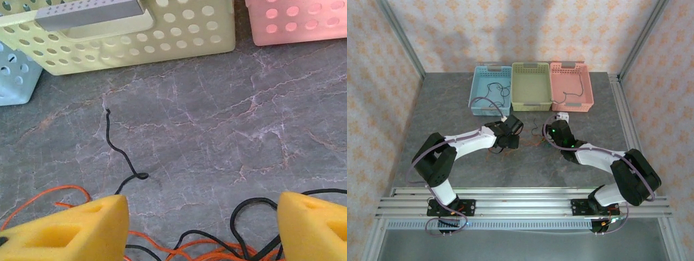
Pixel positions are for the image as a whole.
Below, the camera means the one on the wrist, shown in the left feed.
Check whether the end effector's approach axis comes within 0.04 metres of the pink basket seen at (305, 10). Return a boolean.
False

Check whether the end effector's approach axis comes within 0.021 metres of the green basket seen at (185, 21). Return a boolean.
False

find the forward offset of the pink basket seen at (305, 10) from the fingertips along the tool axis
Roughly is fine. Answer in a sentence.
In the pointing direction, the distance still to close between the jaws and the pink basket seen at (305, 10) is 0.13 metres.

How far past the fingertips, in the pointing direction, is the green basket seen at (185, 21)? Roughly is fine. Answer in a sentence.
Depth-wise, along the approach, the green basket seen at (185, 21) lies in front of the fingers by 0.14 metres.

